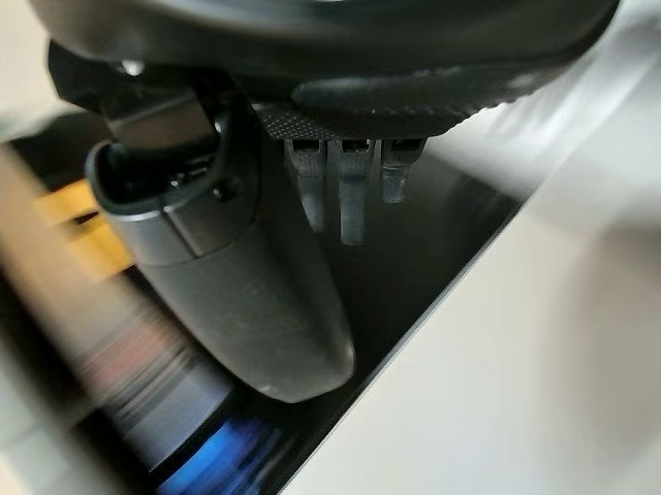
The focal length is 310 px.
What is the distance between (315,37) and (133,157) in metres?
0.035

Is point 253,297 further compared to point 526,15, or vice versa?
point 253,297

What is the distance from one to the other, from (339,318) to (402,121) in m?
0.053

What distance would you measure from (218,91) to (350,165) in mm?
80

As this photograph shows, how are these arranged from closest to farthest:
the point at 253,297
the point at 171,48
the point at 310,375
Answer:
1. the point at 171,48
2. the point at 253,297
3. the point at 310,375

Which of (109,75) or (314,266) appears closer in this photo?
(109,75)

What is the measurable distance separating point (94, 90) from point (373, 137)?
0.056m

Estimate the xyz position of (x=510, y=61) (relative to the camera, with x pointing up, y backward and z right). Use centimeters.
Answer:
(2.9, -4.7, 2.7)

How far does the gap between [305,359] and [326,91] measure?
0.064 metres

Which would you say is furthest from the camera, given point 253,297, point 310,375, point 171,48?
point 310,375

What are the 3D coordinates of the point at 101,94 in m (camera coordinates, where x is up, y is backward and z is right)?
(0.024, -0.047, -0.034)

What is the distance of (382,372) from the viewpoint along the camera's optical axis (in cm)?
27.5

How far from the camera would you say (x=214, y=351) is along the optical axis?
0.262ft

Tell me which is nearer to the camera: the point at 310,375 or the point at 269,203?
the point at 269,203

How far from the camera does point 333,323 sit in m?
0.084

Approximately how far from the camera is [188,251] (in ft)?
0.179

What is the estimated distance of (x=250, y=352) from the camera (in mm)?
78

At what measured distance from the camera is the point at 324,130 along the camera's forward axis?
75 mm

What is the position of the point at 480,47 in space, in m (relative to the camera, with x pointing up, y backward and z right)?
(0.030, -0.045, 0.021)

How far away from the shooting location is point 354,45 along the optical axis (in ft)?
0.144

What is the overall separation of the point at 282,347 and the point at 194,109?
55mm

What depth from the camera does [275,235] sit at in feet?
0.199

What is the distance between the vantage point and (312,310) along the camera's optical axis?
0.076m
